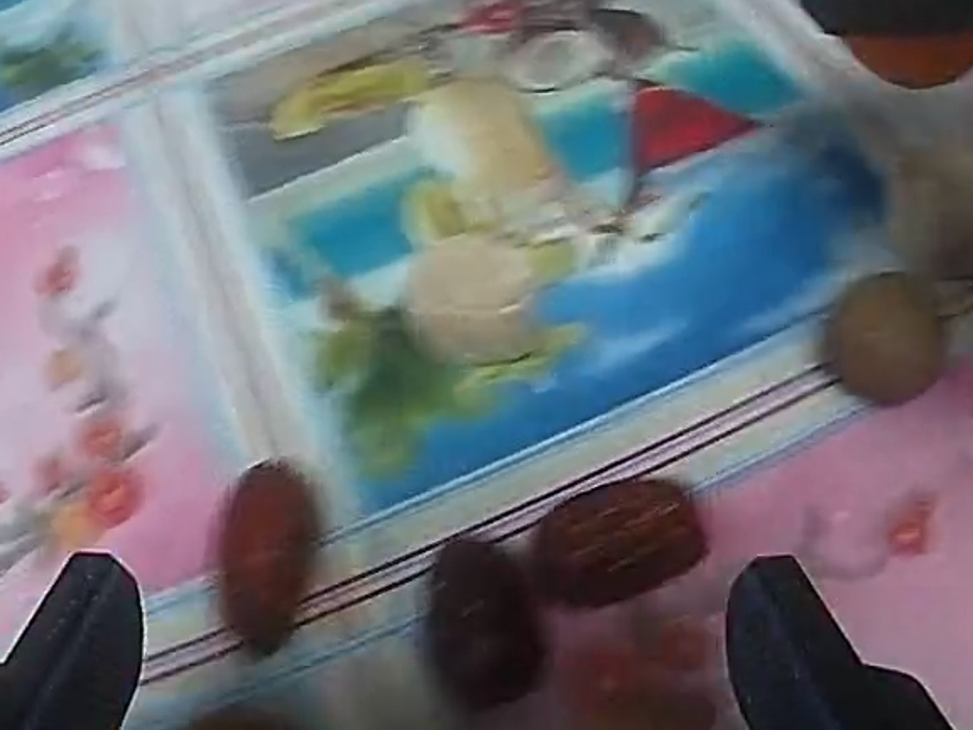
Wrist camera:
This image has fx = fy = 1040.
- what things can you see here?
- brown oval dried fruits, a round tan object, a colorful printed sheet, black gripper fingers
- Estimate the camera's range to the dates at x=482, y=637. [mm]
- 146 mm
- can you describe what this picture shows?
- a blurry view from a gripper with two black fingers over several brown, date-like pieces and a round tan object on a brightly printed sheet.
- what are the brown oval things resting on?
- they're on a colorful surface printed with a beach-like scene and pink floral panels.
